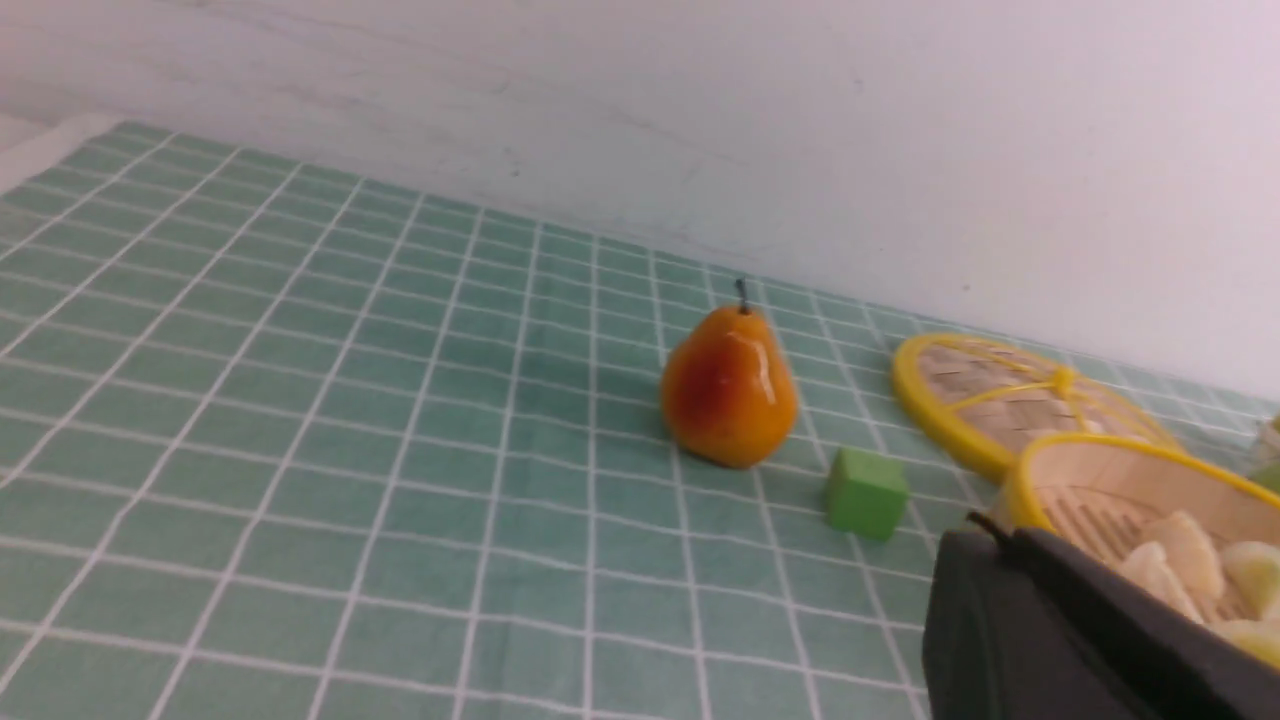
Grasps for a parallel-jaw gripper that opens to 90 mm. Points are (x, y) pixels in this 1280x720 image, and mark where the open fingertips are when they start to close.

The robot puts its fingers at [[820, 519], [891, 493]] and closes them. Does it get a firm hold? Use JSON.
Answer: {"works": true}

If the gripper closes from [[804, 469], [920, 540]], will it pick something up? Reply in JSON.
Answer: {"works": true}

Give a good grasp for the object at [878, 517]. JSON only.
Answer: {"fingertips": [[791, 488], [919, 516]]}

